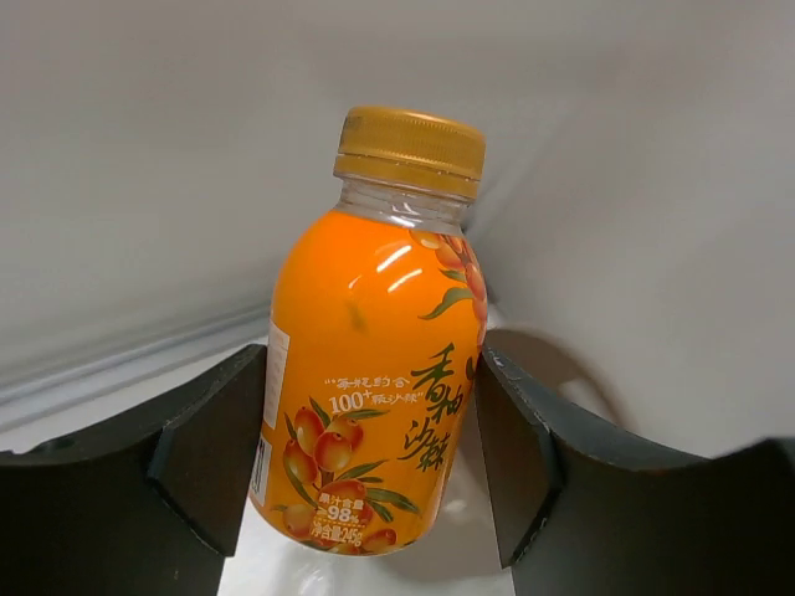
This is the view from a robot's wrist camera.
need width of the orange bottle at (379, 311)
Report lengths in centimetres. ~5.7 centimeters
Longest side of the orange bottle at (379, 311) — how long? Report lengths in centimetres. ~11.4 centimeters
